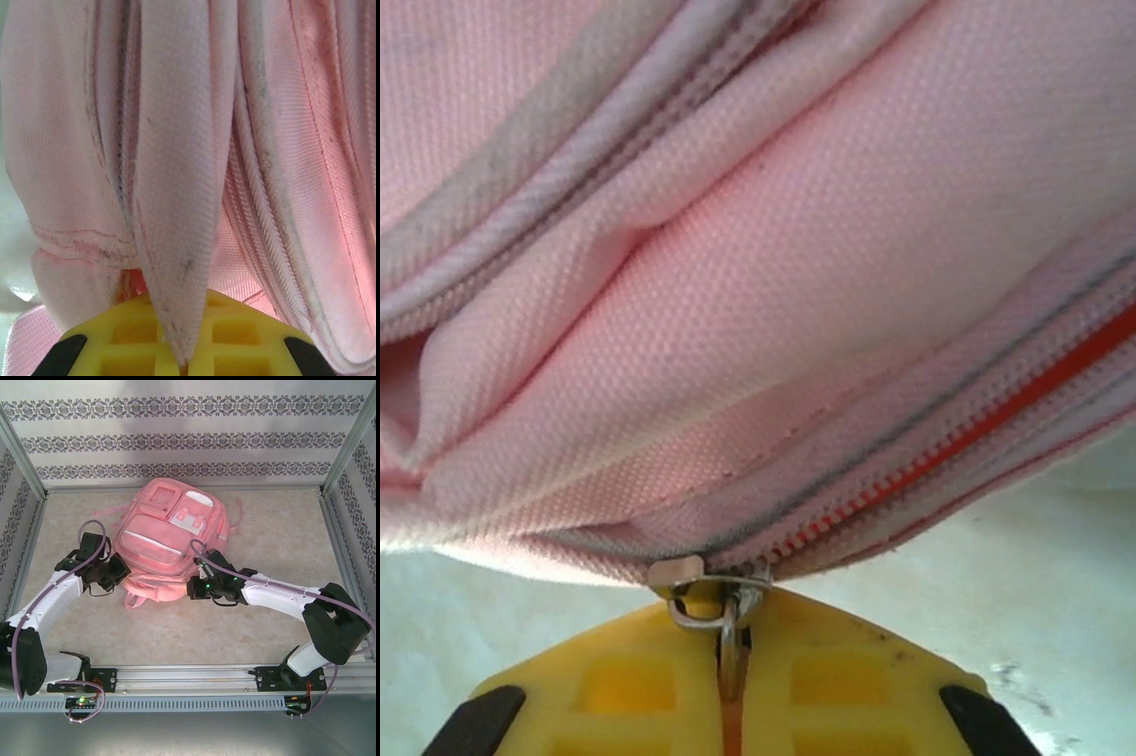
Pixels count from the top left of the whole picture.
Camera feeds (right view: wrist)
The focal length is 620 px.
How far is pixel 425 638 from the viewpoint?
8.98 inches

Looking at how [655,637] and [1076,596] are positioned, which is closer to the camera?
[655,637]

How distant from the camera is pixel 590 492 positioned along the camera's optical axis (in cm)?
7.9

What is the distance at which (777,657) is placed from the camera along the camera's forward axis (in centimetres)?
6.9

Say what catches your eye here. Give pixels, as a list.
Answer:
- orange zipper [1015, 402]

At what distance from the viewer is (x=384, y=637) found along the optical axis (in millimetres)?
240

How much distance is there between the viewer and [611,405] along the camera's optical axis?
69 mm

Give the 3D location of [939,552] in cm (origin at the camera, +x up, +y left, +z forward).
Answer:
(-4.0, -4.2, 14.4)

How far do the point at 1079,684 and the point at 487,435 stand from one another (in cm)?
13.0

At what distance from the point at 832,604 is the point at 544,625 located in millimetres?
103

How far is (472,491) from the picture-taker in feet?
0.222

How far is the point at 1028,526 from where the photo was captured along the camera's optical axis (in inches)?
5.34

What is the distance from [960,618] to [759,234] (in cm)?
11.3

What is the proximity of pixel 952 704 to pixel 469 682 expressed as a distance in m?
0.214

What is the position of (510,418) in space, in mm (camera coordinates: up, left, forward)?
(-4, 27, 67)

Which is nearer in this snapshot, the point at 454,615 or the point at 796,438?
the point at 796,438

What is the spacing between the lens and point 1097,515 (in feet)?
0.427

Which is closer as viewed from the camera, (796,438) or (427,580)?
(796,438)
